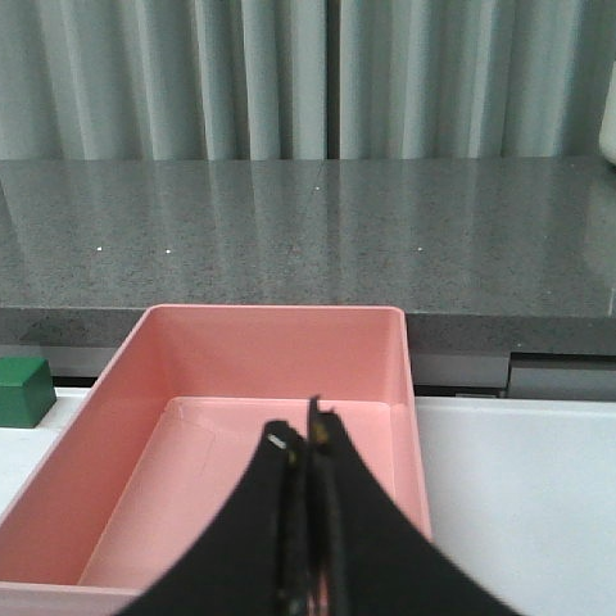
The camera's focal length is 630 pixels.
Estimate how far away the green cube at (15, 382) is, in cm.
60.3
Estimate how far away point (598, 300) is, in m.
0.60
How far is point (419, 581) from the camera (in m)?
0.07
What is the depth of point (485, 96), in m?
1.10
